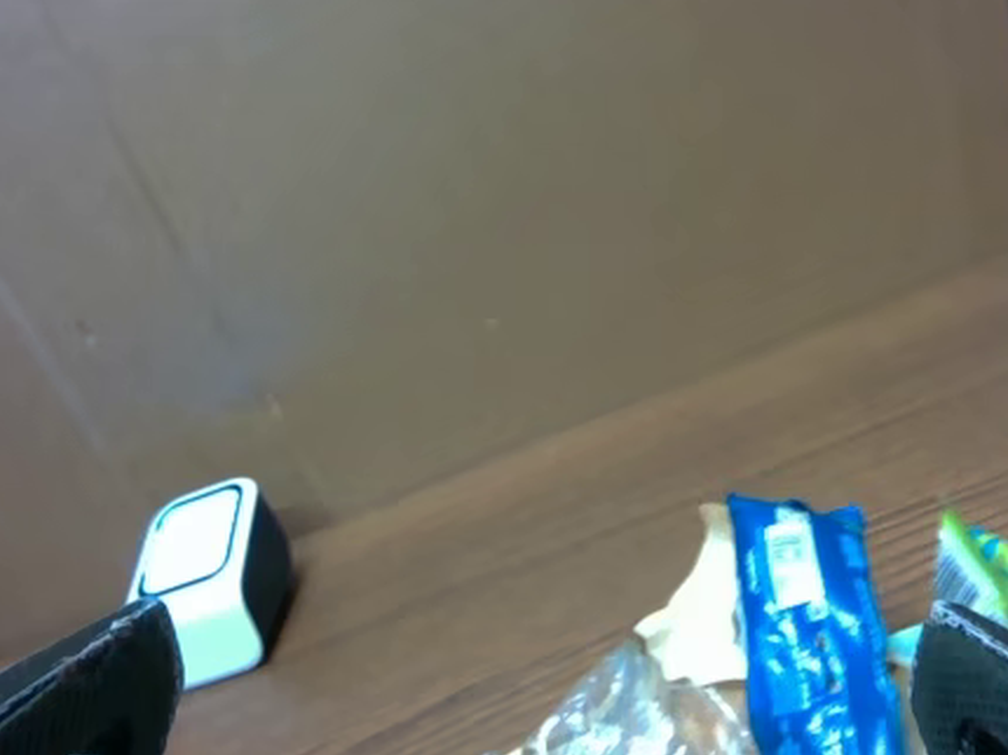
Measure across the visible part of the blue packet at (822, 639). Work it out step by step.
Real span ~ 4.8 cm
Opposite edges: (747, 647), (884, 633)
Span in pixels = sqrt((884 - 747)**2 + (647 - 633)**2) = 138 px
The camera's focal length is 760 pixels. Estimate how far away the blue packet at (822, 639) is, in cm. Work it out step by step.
Depth = focal length * real span / span in pixels = 760 * 4.8 / 138 = 26.4 cm
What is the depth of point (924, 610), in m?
0.351
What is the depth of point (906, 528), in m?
0.406
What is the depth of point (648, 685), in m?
0.309
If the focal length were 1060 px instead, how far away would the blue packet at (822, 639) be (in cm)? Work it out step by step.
Depth = focal length * real span / span in pixels = 1060 * 4.8 / 138 = 36.9 cm
